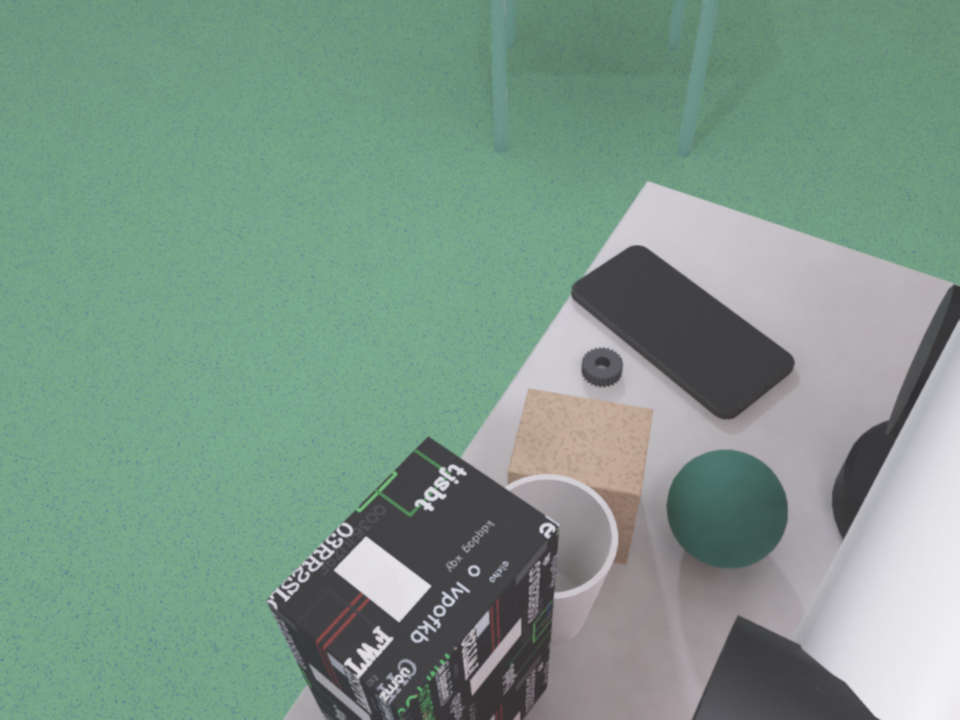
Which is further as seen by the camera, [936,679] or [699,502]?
[699,502]

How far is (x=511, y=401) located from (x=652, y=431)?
0.308ft

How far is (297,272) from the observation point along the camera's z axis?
1.763 m

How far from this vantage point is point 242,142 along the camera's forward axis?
79.02 inches

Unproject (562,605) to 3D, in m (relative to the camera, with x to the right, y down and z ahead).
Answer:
(0.040, 0.119, 0.455)

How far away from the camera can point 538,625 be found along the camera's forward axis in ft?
1.365

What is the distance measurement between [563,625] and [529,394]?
12.6 centimetres

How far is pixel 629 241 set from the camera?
0.713 meters

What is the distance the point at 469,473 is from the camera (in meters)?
0.376

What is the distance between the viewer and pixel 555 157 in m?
1.946

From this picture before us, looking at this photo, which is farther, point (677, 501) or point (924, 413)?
point (677, 501)

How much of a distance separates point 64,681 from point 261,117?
4.083 ft

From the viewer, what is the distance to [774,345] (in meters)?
0.636

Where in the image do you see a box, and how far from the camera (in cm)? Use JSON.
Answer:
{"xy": [426, 600], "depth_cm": 34.3}

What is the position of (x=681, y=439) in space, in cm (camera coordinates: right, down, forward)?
(12.9, 5.1, 60.1)

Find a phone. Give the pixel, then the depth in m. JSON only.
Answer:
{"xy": [683, 331], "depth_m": 0.646}

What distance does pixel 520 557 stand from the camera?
353 mm

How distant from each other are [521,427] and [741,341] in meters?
0.206

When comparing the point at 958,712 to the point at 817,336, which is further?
the point at 817,336
